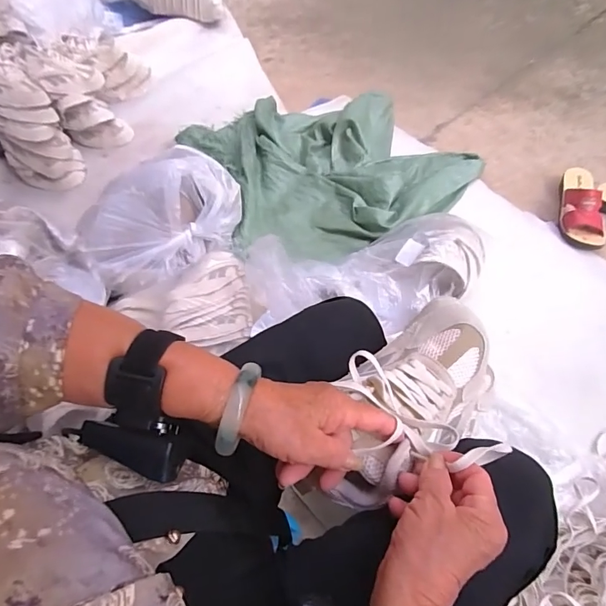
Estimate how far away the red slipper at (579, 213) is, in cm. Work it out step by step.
Edge pixels: (582, 168), (582, 248)
Real span across the view ≈ 18.3 cm
Span in pixels = 248 - 168 = 80 px
Focal length ≈ 420 px
Depth = focal length · real span / span in pixels = 420 · 18.3 / 80 = 96.1 cm
